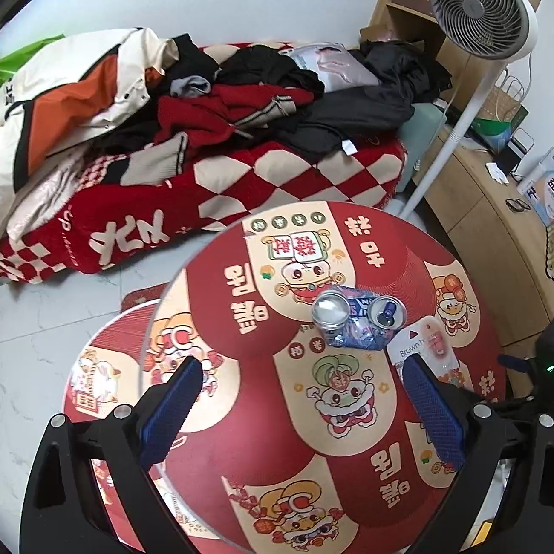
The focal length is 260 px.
**If this photo were cropped to just its right half, would most of the white plastic blister pack survive the crop?**
Yes

**A card covers exactly one half of the image, left or right. Which half must it be if the white plastic blister pack is hidden?**
Right

